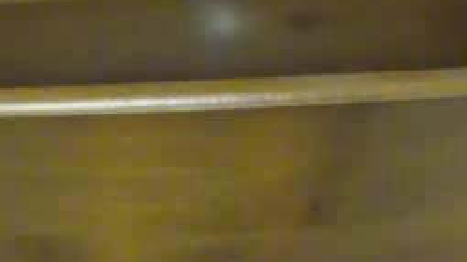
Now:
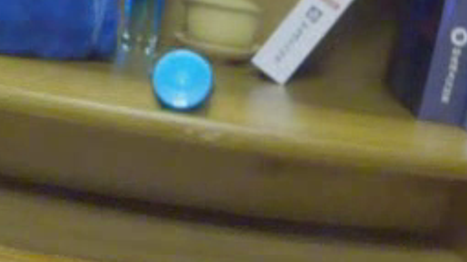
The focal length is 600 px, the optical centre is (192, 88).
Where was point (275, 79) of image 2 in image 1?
out of view
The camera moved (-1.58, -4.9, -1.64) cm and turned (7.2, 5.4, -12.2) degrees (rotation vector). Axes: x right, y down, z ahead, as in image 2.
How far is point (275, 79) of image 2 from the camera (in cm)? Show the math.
Match in image 1: out of view, so can't triangulate
Depth ~ 48.7 cm
